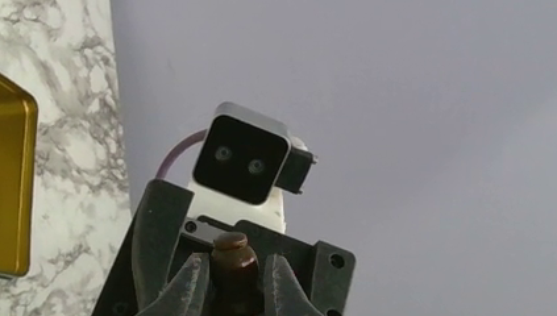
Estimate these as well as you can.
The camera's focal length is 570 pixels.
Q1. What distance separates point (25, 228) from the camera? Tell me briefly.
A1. I'd estimate 504 millimeters.

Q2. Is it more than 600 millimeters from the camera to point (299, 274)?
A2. No

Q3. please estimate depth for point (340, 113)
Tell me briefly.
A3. Looks like 870 millimeters.

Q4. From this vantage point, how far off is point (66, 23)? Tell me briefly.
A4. It's 733 millimeters away.

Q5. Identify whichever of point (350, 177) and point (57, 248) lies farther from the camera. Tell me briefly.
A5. That would be point (350, 177).

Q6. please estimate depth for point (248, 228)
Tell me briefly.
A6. The depth is 275 millimeters.

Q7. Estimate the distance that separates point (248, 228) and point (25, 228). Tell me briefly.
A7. roughly 314 millimeters

